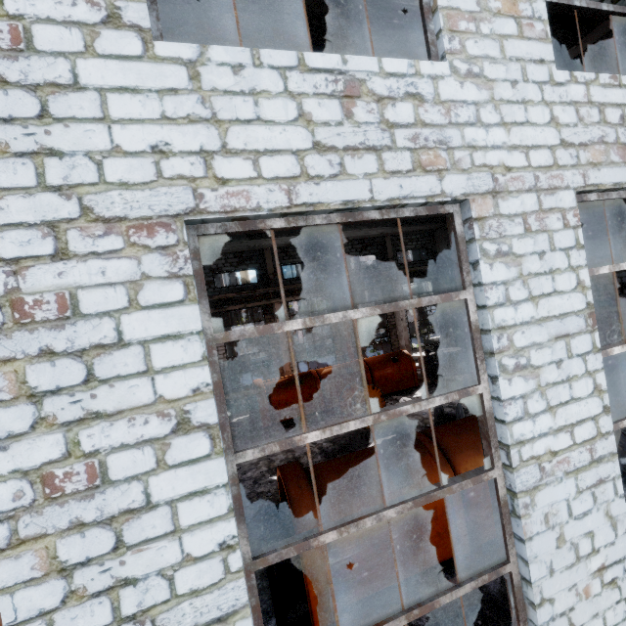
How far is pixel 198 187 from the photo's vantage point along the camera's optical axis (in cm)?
262

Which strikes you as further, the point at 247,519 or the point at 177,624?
the point at 247,519

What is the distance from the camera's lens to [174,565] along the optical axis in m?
2.46

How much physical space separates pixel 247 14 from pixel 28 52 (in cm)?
448

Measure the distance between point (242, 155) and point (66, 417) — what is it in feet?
8.17

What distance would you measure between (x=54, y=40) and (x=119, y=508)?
358cm

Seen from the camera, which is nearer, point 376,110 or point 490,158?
point 376,110

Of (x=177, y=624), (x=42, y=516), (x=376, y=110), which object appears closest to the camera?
(x=42, y=516)

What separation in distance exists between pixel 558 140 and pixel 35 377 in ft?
19.0

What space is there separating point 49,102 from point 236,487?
11.2 feet

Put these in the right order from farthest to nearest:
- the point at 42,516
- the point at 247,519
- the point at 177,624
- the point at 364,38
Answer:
the point at 247,519, the point at 364,38, the point at 177,624, the point at 42,516

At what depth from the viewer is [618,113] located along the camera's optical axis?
13.4 ft

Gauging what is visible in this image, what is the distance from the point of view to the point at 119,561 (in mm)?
2361

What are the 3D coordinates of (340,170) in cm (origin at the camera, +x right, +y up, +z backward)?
(27, 135, -298)

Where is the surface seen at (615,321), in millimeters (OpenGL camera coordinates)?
(13873, -381, -14344)

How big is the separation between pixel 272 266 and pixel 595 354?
18.3 metres

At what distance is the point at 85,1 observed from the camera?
8.00 ft

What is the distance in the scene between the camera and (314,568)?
215 inches

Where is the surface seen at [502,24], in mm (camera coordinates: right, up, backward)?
(2177, 3313, -3600)

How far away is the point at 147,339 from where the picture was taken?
8.10 feet

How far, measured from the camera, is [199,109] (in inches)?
104

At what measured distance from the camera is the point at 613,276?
14.1 meters

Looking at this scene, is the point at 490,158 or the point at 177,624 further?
the point at 490,158
